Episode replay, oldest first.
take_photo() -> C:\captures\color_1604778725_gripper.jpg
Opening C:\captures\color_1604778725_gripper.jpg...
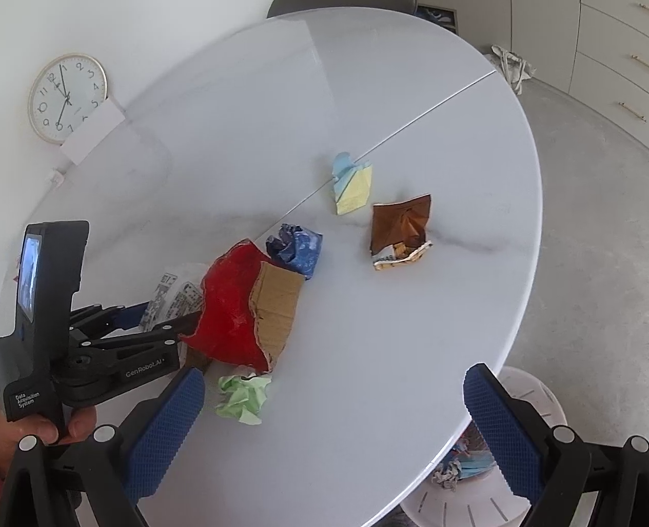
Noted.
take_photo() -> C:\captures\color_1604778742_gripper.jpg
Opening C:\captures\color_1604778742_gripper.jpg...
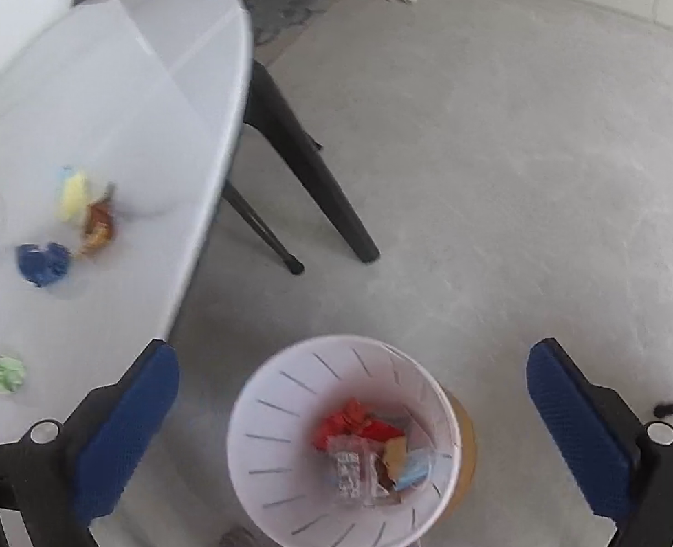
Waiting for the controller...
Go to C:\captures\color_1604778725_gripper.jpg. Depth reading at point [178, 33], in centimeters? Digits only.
63.3
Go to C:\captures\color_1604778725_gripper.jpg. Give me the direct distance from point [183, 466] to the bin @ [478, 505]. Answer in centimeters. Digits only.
44.0
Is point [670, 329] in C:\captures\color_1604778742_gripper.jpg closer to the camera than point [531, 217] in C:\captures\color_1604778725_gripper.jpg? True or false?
false
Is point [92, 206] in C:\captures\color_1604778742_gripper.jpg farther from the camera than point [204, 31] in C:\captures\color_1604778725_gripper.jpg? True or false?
false
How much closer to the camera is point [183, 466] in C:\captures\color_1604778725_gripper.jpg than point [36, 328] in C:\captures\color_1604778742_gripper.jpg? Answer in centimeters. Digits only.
9.5
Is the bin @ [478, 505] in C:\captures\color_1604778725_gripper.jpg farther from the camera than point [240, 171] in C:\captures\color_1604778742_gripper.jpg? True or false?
false
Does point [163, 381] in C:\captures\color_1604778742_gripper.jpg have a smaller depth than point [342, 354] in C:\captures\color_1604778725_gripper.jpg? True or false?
true
